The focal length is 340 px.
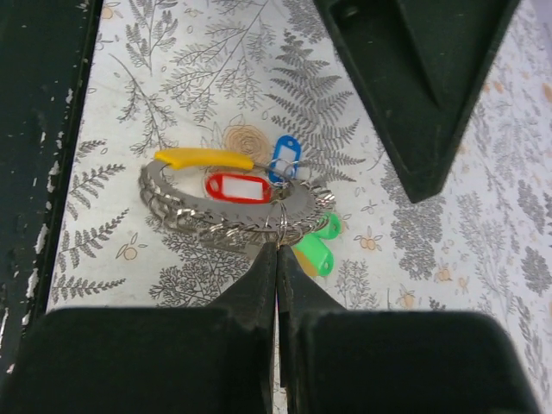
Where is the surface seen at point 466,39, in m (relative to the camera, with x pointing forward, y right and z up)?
(0.110, 0.062, 0.057)

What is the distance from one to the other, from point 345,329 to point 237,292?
0.199ft

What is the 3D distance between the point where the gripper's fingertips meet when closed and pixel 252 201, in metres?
0.096

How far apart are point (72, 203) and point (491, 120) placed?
494mm

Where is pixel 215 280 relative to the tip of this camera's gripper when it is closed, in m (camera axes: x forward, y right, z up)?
(0.074, -0.041, -0.028)

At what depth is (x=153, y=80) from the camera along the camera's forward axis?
0.789 feet

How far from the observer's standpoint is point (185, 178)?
232 millimetres

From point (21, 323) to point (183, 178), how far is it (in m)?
0.121

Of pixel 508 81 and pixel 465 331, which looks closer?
pixel 465 331

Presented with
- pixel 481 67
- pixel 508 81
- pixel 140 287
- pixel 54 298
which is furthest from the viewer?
pixel 508 81

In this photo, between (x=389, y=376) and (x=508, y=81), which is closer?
(x=389, y=376)

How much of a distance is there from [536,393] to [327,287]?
0.274 metres

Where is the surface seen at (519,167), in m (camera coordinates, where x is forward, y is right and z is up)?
(0.452, 0.326, 0.058)

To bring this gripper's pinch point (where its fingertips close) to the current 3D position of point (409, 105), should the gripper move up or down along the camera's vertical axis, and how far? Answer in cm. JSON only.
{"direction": "up", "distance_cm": 5.6}

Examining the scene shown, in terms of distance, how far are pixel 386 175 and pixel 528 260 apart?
23.0cm

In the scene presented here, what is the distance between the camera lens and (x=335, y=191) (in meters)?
0.290

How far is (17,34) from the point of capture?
0.206 meters

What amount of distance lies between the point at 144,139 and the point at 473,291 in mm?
337

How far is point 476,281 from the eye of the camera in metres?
0.347

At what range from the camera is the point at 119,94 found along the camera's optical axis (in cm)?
22.7

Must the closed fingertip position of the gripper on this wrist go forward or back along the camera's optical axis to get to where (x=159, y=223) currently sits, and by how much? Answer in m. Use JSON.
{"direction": "forward", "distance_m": 0.067}

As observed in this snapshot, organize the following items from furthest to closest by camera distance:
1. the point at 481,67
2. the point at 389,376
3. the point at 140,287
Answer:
the point at 140,287 → the point at 481,67 → the point at 389,376

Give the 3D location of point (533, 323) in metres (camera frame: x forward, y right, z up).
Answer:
(0.373, 0.284, -0.126)

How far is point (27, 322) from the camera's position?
6.77 inches

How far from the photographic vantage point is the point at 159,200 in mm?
203

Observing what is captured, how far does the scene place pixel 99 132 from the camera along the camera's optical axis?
214 millimetres

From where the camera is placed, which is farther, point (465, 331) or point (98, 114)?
point (98, 114)
